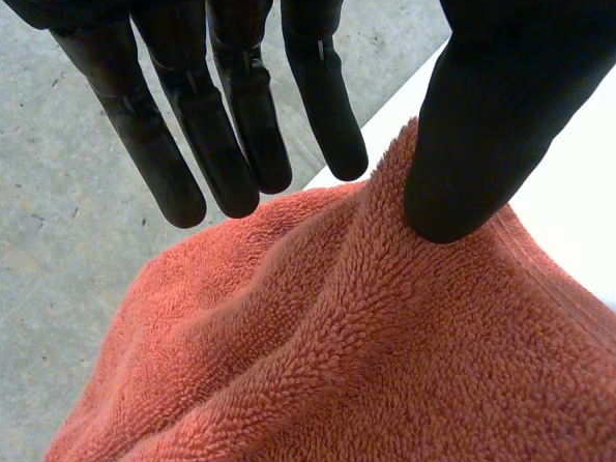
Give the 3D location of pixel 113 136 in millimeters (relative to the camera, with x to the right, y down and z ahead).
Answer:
(-206, -100, 423)

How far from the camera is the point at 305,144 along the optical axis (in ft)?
1.729

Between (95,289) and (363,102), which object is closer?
(95,289)

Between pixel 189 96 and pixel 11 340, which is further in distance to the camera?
pixel 11 340

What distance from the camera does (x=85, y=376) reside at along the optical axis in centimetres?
39.2

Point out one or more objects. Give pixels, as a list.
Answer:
- towel (331, 372)

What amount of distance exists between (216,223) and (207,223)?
0.034 ft

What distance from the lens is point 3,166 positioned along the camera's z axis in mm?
377

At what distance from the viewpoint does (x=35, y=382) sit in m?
0.373

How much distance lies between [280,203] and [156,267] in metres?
0.073

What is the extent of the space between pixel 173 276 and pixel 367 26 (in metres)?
0.533

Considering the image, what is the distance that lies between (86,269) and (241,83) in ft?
1.119

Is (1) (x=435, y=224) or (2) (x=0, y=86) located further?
(2) (x=0, y=86)

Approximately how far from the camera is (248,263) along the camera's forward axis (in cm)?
17.4

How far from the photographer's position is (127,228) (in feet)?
1.383

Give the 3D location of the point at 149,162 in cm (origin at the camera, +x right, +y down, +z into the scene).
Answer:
(-4.9, -2.1, 12.3)

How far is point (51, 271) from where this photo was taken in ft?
1.270

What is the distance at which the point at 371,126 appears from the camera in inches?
20.34
